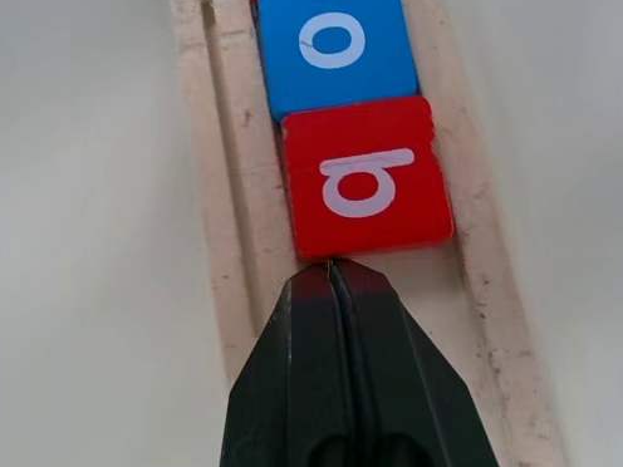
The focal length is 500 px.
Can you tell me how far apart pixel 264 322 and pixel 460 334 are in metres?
0.039

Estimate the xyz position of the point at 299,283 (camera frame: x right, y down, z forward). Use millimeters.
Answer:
(-2, 9, 87)

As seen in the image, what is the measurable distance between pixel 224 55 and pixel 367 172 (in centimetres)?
4.5

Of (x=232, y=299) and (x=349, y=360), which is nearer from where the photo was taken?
(x=349, y=360)

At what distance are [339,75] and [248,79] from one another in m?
0.021

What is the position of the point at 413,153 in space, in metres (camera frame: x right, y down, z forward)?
(0.021, -0.016, 0.101)

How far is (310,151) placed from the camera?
0.103 m

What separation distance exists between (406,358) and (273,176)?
54 millimetres

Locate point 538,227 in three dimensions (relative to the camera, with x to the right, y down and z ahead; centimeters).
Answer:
(4.9, -0.1, 10.7)

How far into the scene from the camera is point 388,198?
9.9 centimetres

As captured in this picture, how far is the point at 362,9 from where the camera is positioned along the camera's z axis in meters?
0.111

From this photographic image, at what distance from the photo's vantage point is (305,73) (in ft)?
0.356

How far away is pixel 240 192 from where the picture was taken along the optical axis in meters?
0.107

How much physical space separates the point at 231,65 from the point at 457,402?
87 millimetres

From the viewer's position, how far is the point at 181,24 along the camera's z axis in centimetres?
11.7

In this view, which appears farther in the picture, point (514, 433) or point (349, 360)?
point (514, 433)

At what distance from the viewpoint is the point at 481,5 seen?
0.117 m

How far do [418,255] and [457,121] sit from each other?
0.030 meters

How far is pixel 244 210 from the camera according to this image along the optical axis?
10.6 cm

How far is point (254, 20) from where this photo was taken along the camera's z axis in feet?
0.380

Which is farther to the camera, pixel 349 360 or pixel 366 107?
pixel 366 107
